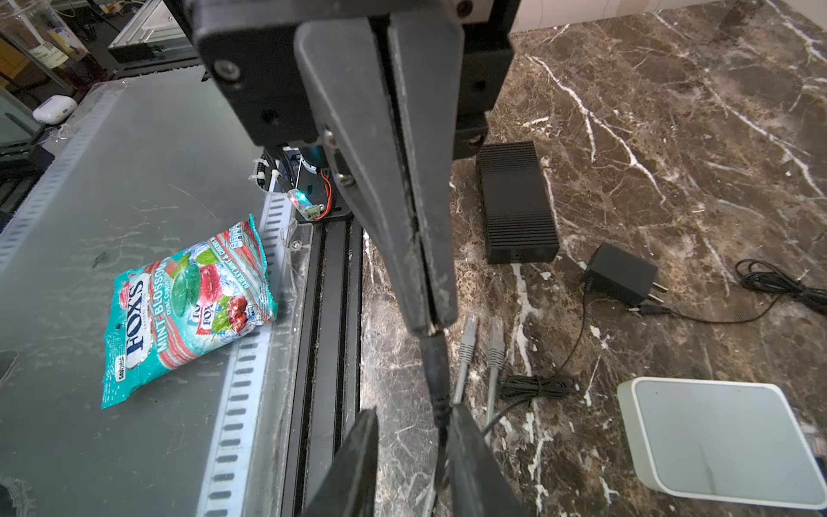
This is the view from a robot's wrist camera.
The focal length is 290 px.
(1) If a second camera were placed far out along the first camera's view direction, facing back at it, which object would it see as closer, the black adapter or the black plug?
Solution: The black adapter.
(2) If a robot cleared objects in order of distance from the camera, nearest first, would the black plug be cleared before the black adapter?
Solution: Yes.
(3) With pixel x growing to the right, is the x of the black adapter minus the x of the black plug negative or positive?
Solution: Positive.
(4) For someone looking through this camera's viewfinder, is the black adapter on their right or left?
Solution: Right.
